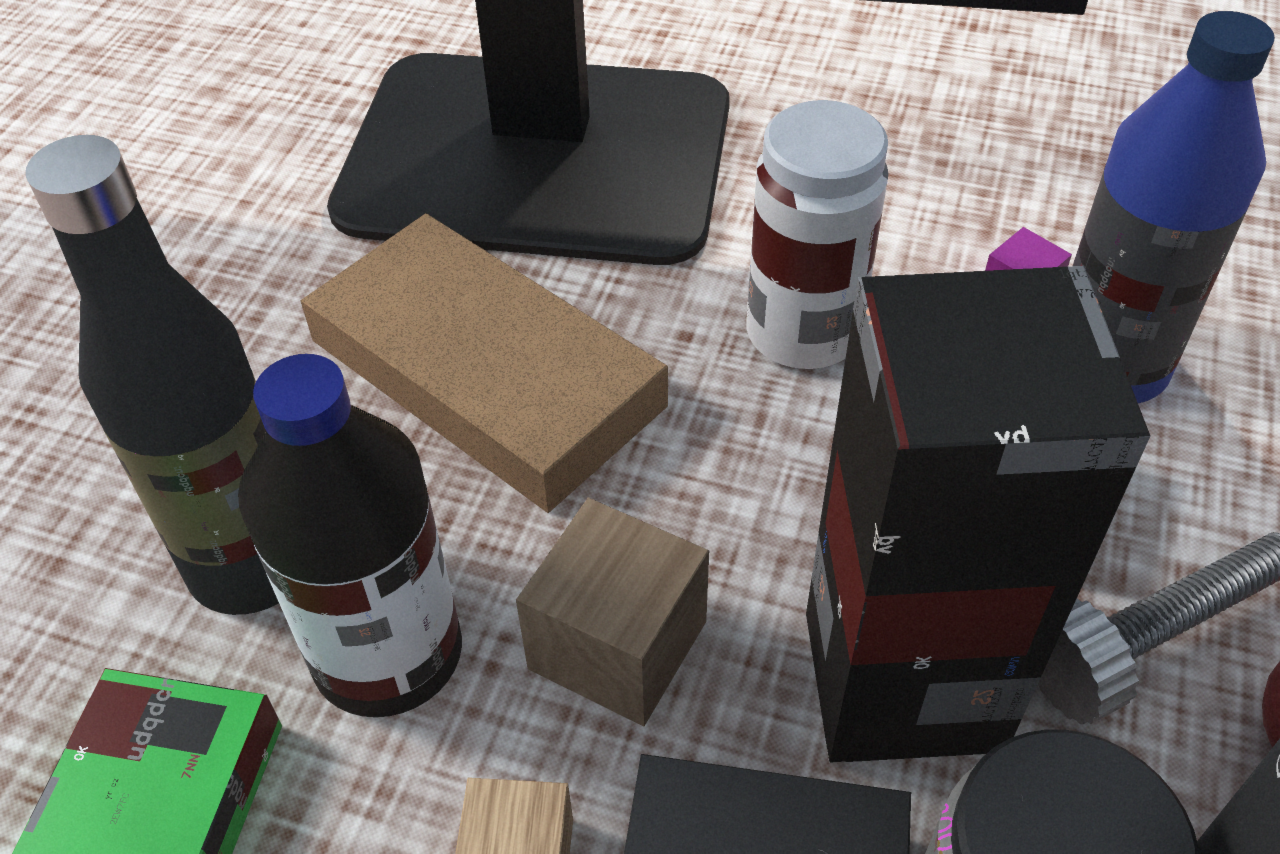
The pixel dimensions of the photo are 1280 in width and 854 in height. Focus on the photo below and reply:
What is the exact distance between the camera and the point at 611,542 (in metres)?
0.53

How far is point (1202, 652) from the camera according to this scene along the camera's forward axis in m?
0.56

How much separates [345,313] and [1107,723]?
0.41m

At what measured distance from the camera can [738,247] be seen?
28.69 inches

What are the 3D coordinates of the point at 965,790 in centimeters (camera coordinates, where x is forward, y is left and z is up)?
(41.1, -10.3, -11.5)

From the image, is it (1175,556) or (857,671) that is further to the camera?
(1175,556)

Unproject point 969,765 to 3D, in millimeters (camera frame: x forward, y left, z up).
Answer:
(530, -135, -138)

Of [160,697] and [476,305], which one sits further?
[476,305]

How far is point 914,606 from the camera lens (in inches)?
17.30

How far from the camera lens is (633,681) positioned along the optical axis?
0.52 meters

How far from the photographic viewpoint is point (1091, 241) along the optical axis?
1.976 ft

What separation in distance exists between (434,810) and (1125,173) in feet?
1.30

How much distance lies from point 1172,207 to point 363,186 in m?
0.44

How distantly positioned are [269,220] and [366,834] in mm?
380

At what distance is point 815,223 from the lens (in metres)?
0.59

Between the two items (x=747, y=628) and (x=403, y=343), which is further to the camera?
(x=403, y=343)

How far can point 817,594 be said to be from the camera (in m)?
0.54
